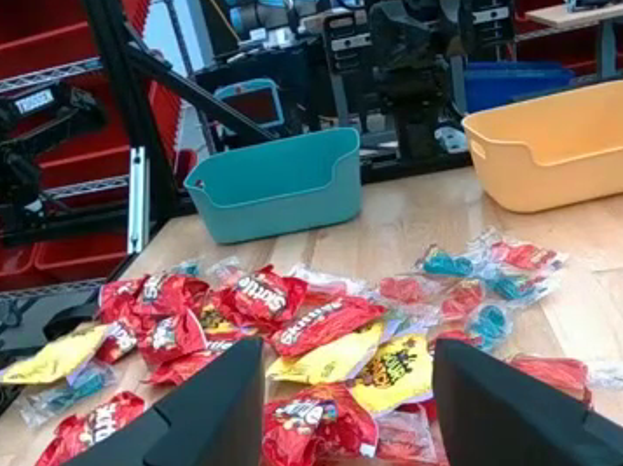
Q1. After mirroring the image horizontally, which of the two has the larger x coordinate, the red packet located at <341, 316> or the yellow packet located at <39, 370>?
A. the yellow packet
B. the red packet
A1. A

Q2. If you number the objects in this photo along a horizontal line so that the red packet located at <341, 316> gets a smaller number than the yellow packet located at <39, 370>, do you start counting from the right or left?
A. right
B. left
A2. A

